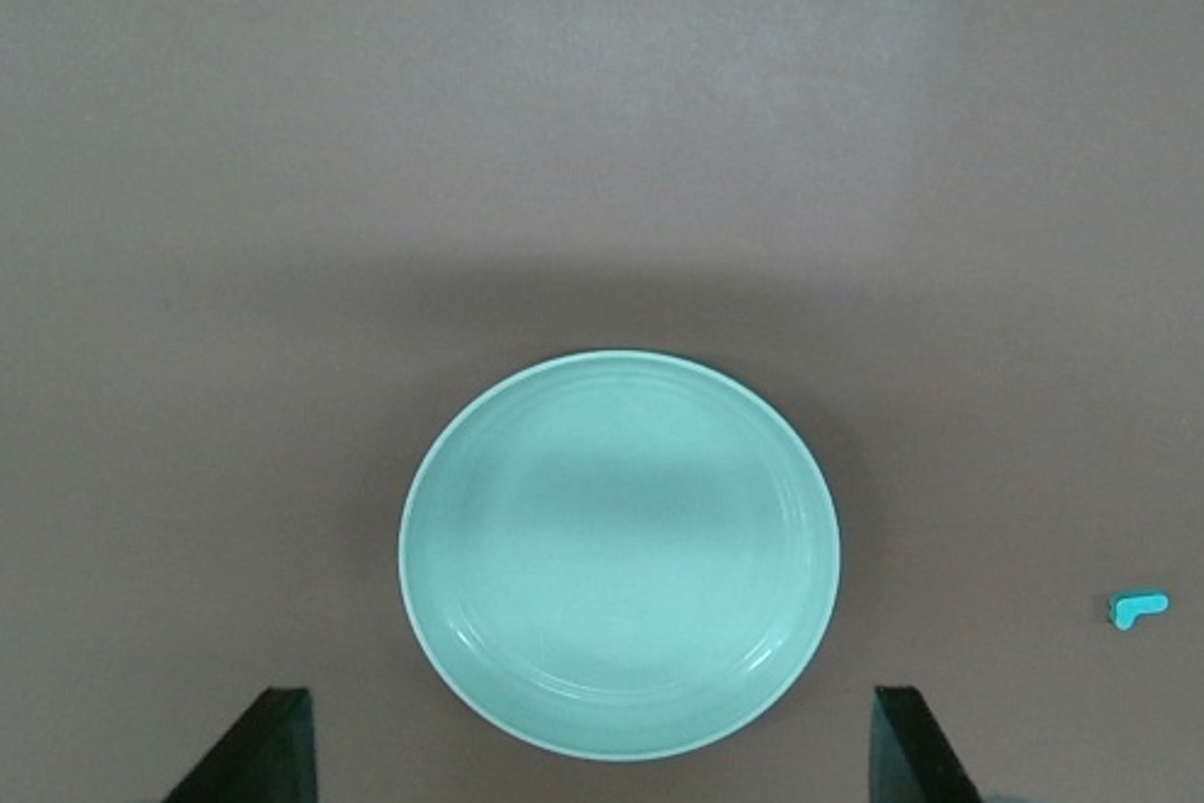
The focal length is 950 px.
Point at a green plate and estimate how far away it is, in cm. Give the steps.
Pixel: (623, 553)
Endpoints: (400, 556), (837, 556)
Size in the image = 837 - 400 = 437 px
Physical size ≈ 19.6 cm
Distance from the camera = focal length · physical size / size in the image = 950 · 19.6 / 437 = 42.6 cm
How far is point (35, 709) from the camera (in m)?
0.462
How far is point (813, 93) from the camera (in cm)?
40.6
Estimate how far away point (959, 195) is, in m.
0.416
